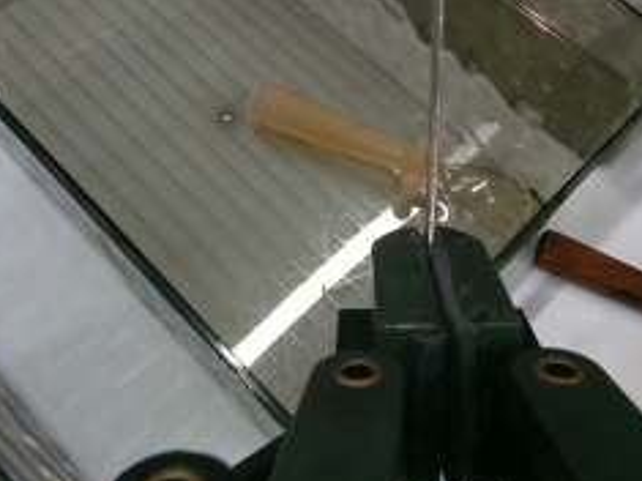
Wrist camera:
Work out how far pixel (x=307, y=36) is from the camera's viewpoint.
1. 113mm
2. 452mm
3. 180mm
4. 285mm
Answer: 4
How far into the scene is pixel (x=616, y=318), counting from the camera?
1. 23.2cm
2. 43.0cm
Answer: 1
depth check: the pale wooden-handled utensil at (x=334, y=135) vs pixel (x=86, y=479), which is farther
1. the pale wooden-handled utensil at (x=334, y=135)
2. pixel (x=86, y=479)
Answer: 1
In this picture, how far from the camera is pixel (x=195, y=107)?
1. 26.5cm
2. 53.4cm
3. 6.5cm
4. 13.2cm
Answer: 1
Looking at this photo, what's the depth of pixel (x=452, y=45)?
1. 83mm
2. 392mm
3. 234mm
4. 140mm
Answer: 3
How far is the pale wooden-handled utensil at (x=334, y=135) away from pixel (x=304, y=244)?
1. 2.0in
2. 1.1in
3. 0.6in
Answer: 1
